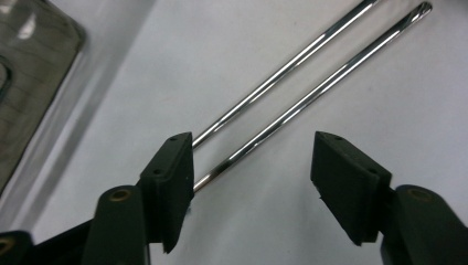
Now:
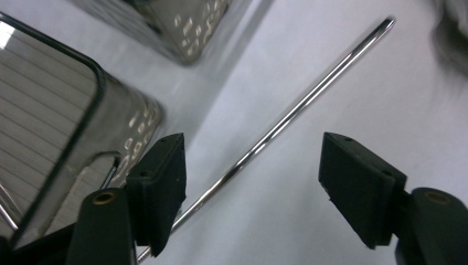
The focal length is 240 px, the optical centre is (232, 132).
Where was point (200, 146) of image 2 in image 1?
[127, 73]
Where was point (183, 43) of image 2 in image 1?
out of view
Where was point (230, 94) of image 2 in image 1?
[160, 13]
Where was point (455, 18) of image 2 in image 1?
out of view
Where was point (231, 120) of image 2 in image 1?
[161, 43]
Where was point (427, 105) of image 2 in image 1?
[382, 19]
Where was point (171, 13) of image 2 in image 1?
out of view
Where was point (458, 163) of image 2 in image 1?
[415, 83]
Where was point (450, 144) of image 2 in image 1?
[407, 62]
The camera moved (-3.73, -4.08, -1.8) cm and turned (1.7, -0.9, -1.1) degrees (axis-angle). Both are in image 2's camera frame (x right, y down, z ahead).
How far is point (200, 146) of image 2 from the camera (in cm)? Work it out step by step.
Match in image 1: (127, 73)
Lens distortion: small
Corrected for the turn = (127, 73) rotated by (-1.7, 0.9, 1.1) degrees = (133, 79)
Parallax in x = 133 - 200 = -67 px
Pixels from centre = 133 - 232 = -99 px
Depth = (focal length * move right - pixels from centre * move ahead) / parallax = (240 * (-3.73) - (-99) * (-1.8)) / (-67) = (-895.2 - 178.2) / (-67) = -1073.4 / (-67) = 16.0 cm
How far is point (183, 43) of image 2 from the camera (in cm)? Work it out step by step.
Match in image 1: out of view, so can't triangulate
Estimated depth ≈ 13.2 cm
